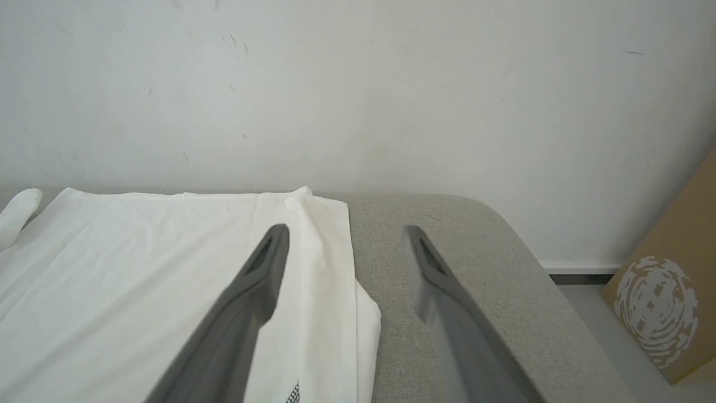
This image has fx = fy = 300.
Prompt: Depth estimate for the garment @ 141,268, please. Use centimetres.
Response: 30.6 cm

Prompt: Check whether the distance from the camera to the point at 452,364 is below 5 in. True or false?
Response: True

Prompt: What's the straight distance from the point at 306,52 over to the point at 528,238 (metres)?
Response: 0.654 m

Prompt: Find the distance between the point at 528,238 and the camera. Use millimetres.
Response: 739 mm

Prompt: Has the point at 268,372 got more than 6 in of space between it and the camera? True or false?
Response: True

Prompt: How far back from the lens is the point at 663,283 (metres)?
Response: 0.643 m

